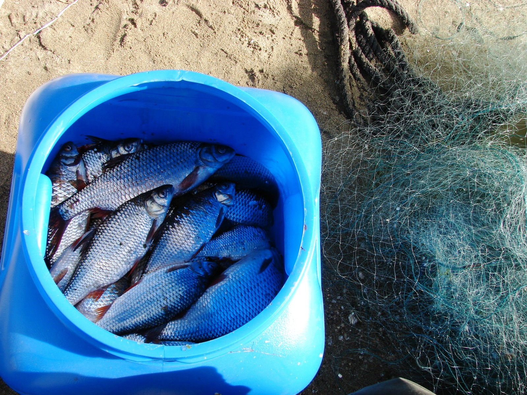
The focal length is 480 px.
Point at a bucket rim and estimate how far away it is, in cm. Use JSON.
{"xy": [70, 310], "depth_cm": 47.8}
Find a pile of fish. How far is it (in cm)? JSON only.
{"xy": [163, 237], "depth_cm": 68.3}
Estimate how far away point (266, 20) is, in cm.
94.7
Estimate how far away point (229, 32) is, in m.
0.927
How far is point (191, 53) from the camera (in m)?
0.910
